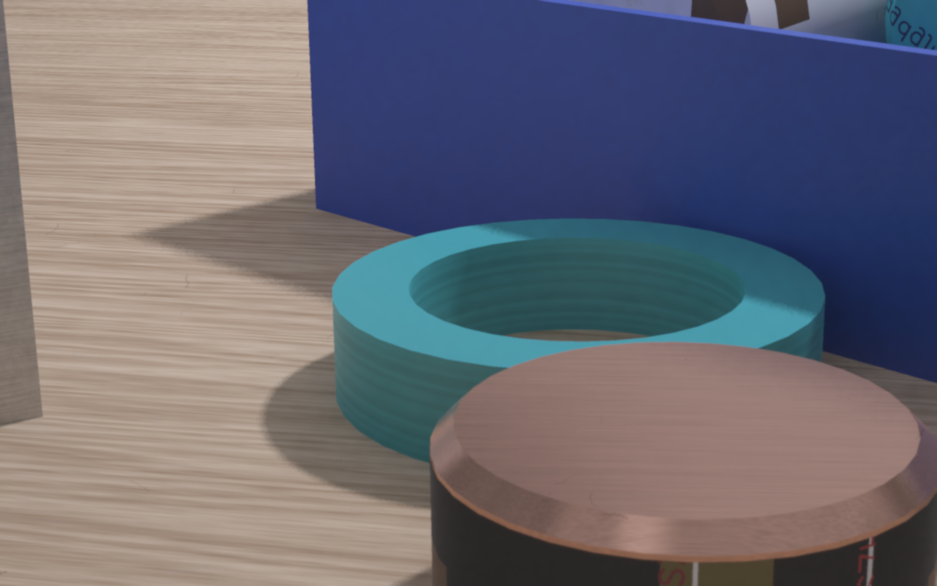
Operator: closer one? the can at 681,474 / the surface at 44,261
Robot: can at 681,474
Operator: Nearer to camera: the surface at 694,584, or the surface at 201,132?
Robot: surface at 694,584
Operator: From where this photo was taken, how far away is the surface at 194,182 in inches? Round it. Just the number.
Robot: 23
Operator: How far does the can at 681,474 sit from the surface at 194,182 in inches? Round it. Just the number.
Robot: 14
Operator: distance from the surface at 834,168 to the surface at 201,132 in inches? Round it. Just the number.
Robot: 12
Operator: Seen from the camera, which is farther off, the surface at 850,443 or the surface at 842,225?
Robot: surface at 842,225
Operator: Say the depth of the surface at 834,168. Answer in inches. Round it. Just the number.
Robot: 16
Operator: how far apart the surface at 694,584 and the surface at 44,261
Answer in inches. Round it. Just the number.
Robot: 12
